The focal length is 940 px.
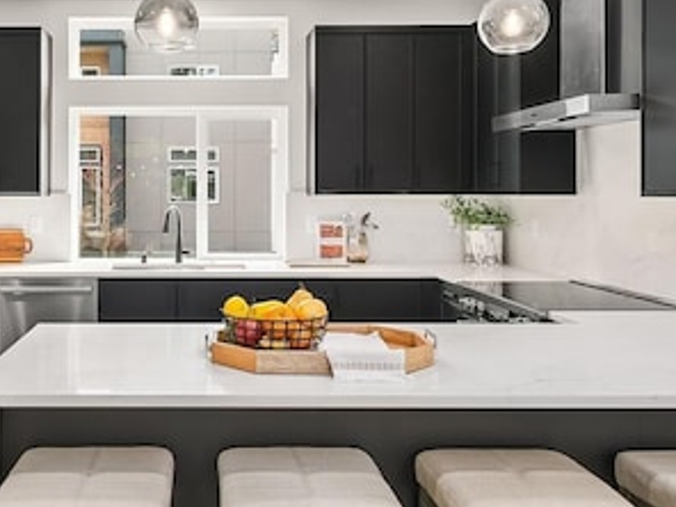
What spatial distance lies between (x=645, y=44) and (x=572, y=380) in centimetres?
168

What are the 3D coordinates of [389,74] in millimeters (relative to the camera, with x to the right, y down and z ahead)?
(288, -1041, 5518)

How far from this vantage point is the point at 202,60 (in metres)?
5.96

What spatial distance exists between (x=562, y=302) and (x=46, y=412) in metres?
2.31

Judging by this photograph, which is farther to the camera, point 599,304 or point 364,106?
point 364,106

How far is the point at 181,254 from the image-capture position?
5.94 meters

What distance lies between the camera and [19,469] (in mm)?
2109

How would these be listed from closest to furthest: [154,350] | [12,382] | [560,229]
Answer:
1. [12,382]
2. [154,350]
3. [560,229]

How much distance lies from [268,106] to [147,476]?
412 cm

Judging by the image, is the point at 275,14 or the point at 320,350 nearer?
the point at 320,350

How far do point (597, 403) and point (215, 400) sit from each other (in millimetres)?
837

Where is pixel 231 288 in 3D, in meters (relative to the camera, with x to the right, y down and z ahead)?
(-0.60, 0.20, 5.21)

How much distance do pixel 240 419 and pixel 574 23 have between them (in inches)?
101

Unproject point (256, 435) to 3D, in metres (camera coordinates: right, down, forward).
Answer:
(-0.21, 0.47, 2.44)

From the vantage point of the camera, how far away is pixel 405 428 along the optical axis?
2.49 meters

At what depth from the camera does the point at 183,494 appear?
7.95 feet

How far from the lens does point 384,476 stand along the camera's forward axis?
8.18 feet

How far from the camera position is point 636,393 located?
2192mm

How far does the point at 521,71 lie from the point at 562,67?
75 cm

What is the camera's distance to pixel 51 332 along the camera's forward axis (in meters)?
2.97

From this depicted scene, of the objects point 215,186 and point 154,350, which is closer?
point 154,350

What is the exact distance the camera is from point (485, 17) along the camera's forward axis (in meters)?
3.06

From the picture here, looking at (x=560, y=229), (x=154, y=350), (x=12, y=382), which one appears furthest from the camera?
(x=560, y=229)
